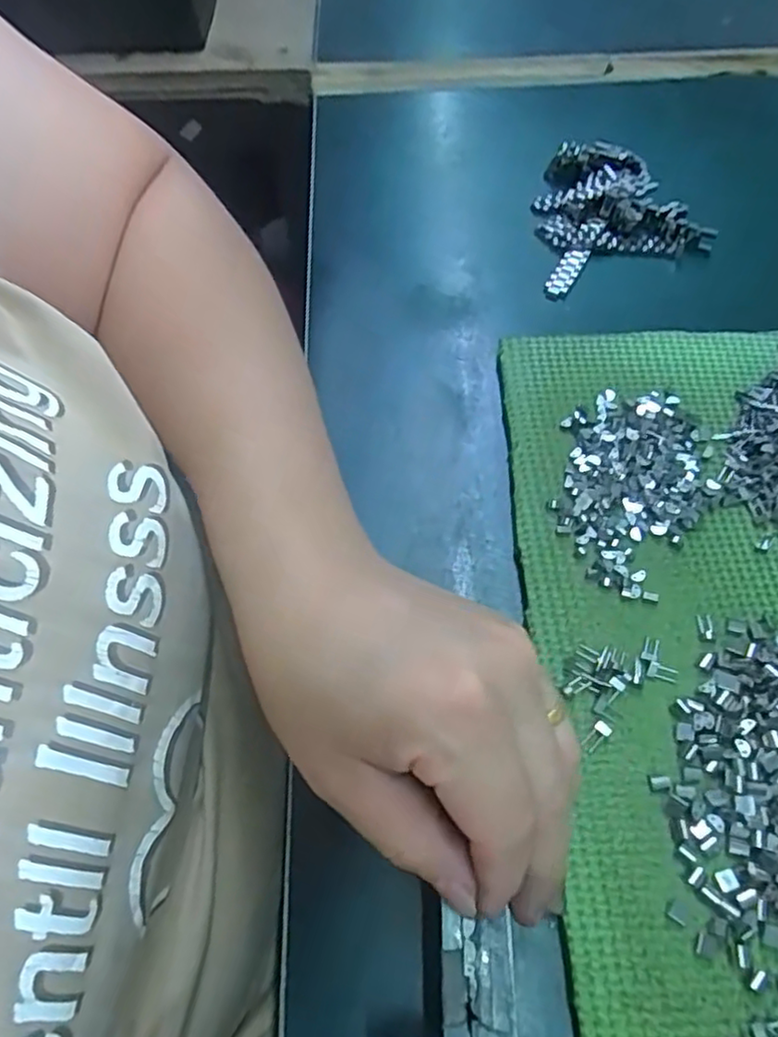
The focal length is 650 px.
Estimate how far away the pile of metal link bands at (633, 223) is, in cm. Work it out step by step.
Opposite edges: (534, 230), (713, 231)
Real span ≈ 10.3 cm
Span in the image = sqrt((713 - 534)^2 + (231 - 230)^2) = 179 px
Depth = focal length * real span / span in the image = 650 * 10.3 / 179 = 37.4 cm
